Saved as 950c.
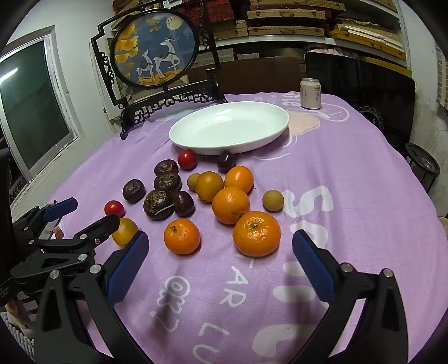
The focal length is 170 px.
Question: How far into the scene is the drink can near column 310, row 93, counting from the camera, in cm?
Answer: 39.1

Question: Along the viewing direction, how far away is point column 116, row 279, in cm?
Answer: 6.1

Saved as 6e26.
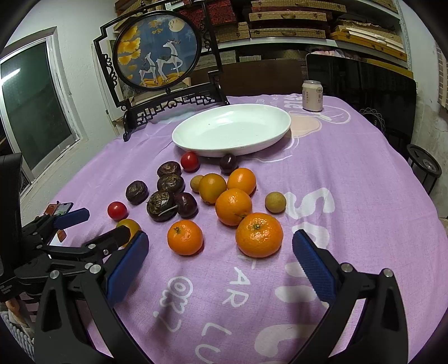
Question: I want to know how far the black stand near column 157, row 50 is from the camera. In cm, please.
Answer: 41.6

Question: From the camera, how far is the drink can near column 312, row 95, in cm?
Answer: 39.4

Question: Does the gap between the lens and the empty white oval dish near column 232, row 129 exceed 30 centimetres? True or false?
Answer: True.

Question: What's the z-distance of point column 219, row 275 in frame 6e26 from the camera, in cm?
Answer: 14.9

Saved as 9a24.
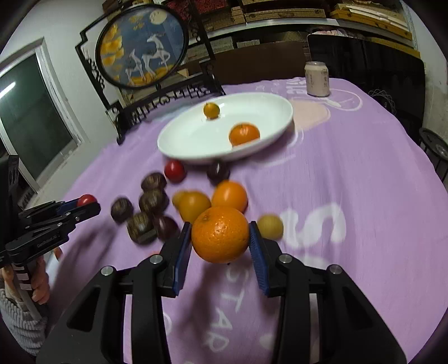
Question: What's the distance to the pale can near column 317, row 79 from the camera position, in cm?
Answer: 31.7

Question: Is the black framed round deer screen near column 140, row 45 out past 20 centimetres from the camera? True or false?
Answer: True.

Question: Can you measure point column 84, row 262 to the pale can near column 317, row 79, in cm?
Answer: 59.8

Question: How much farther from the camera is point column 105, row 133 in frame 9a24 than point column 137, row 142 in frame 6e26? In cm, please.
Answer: 71.2

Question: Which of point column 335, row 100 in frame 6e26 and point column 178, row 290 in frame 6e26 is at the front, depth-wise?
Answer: point column 178, row 290 in frame 6e26

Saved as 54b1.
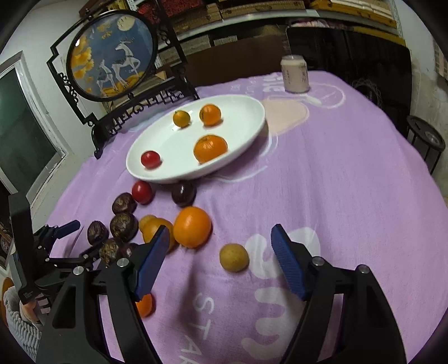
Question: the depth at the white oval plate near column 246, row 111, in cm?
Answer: 29.7

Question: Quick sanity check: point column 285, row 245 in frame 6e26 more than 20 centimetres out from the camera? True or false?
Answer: False.

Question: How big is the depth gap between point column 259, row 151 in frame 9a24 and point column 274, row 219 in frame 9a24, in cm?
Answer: 10.6

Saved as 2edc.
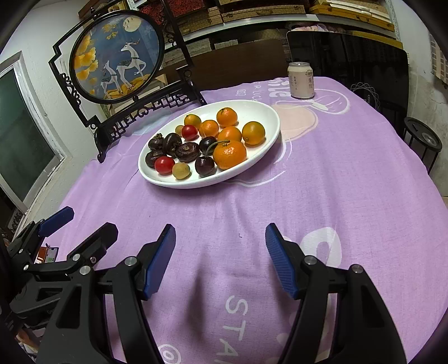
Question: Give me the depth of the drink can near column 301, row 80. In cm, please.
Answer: 32.0

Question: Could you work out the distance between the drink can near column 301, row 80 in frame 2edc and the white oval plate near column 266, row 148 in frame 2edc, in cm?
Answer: 26.4

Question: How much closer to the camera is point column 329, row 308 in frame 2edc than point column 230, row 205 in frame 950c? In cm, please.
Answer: 7.8

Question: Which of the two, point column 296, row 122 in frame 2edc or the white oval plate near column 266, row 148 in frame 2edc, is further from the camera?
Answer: point column 296, row 122 in frame 2edc

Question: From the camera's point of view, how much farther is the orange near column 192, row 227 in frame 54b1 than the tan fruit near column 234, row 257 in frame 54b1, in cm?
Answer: 2.5

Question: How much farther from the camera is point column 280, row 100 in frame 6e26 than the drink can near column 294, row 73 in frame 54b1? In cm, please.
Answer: 22.8

